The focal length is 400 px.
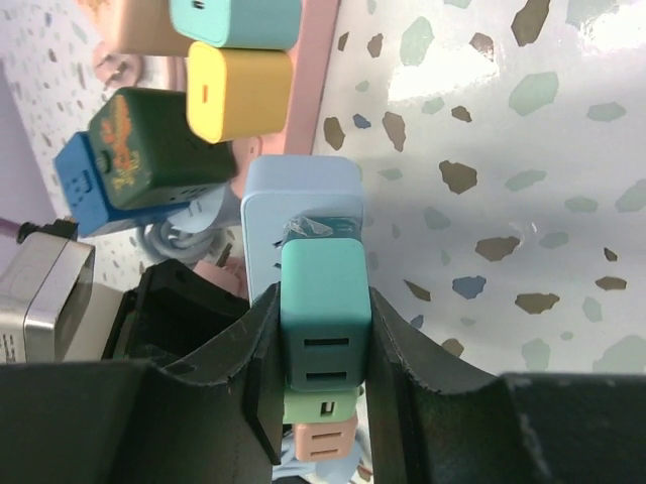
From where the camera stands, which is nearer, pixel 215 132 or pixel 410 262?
pixel 215 132

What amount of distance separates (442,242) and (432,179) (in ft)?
0.108

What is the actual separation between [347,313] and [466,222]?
4.28 inches

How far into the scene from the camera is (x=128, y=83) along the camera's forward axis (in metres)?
0.338

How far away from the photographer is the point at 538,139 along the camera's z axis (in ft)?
0.534

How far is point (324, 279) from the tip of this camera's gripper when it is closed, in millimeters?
34

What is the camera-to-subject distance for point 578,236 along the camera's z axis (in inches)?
6.46

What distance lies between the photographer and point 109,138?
0.719ft

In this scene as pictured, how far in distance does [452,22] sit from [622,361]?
16.3 cm

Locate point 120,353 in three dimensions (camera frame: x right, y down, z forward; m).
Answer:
(-0.098, 0.049, 0.183)

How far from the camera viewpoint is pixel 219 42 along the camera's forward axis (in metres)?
0.165

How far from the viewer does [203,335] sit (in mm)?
231

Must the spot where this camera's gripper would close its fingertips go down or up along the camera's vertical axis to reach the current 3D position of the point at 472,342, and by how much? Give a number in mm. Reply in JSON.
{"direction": "down", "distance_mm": 33}

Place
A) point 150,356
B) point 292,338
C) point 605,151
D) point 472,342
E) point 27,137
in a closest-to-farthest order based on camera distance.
point 292,338
point 605,151
point 150,356
point 472,342
point 27,137

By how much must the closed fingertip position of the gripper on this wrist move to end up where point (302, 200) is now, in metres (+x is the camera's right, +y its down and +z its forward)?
(-0.008, -0.034, -0.013)

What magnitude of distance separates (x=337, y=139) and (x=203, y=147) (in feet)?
0.257

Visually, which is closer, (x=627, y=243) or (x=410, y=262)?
(x=627, y=243)

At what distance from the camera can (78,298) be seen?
0.512 ft

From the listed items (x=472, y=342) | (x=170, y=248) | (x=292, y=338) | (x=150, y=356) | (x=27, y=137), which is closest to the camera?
(x=292, y=338)

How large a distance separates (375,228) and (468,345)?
82mm

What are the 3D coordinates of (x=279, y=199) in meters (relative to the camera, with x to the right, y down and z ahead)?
(-0.018, -0.017, 0.136)

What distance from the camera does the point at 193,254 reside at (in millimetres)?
318

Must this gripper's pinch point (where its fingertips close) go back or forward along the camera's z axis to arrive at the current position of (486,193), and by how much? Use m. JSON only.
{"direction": "forward", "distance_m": 0.034}

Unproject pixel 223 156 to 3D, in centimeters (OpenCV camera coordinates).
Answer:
(-6.6, -5.6, 24.2)

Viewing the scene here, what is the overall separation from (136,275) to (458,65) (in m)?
0.452

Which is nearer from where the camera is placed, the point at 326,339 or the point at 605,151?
the point at 326,339

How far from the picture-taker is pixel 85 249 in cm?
15.7
